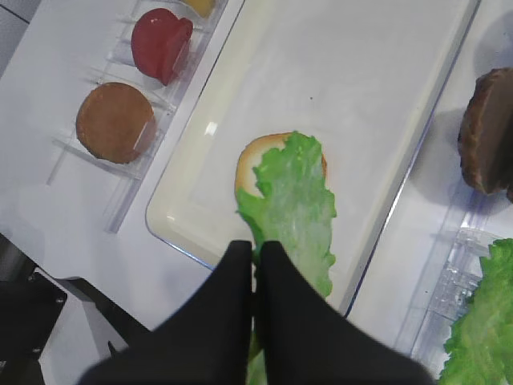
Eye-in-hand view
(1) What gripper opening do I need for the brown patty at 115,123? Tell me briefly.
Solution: The brown patty at 115,123: about 0.092 meters.
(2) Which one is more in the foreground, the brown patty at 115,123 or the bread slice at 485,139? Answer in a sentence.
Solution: It looks like the bread slice is nearer.
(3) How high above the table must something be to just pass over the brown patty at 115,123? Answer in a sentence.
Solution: It reaches 0.098 meters.
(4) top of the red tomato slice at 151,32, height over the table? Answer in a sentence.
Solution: It reaches 0.073 meters.
